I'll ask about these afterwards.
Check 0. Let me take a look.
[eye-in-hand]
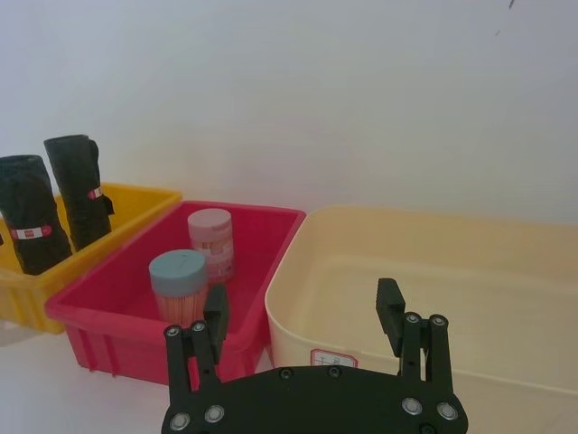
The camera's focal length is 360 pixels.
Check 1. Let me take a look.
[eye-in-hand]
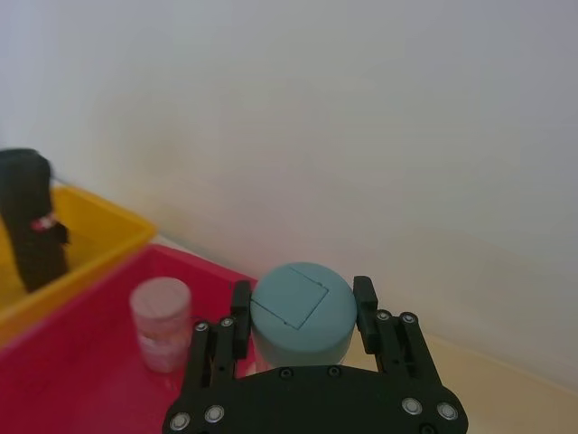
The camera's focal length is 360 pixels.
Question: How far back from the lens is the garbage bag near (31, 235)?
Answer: 36.8 centimetres

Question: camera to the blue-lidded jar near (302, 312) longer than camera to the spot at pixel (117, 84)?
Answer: No

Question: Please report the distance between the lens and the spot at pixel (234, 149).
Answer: 40.2 centimetres

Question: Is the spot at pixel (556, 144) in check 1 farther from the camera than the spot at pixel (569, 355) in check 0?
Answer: No

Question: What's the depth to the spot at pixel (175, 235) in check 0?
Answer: 47.4 centimetres

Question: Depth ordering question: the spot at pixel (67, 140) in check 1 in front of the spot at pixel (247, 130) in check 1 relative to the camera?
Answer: No

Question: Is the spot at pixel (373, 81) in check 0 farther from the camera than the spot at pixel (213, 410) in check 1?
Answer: Yes

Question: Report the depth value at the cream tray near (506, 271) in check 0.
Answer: 41.8 centimetres

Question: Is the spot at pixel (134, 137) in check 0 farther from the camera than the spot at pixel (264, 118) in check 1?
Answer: Yes

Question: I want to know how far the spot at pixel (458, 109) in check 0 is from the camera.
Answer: 40.8 centimetres

